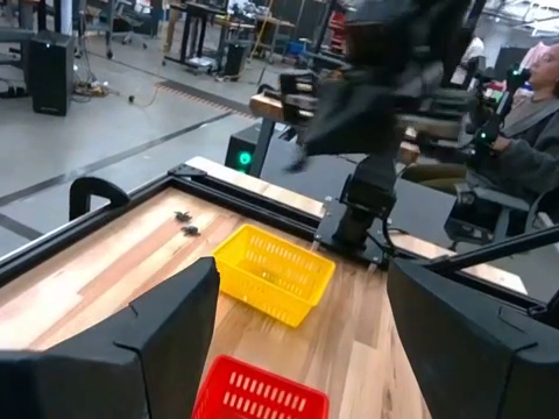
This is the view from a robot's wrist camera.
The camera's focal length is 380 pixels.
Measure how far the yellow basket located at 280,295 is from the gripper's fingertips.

~37.5 cm

